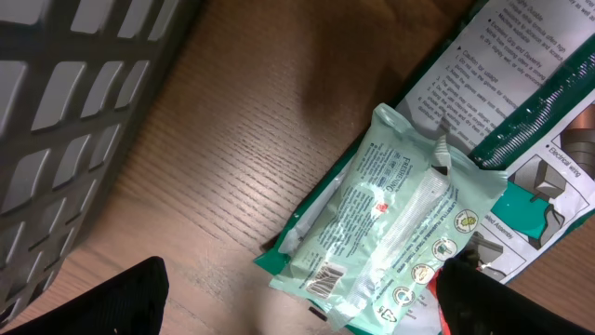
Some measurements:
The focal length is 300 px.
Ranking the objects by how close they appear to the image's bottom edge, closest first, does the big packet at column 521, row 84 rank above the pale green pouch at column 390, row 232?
no
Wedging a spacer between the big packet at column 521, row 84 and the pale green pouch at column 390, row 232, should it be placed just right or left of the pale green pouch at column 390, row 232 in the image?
right
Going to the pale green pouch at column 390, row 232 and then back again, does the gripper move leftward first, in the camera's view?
no
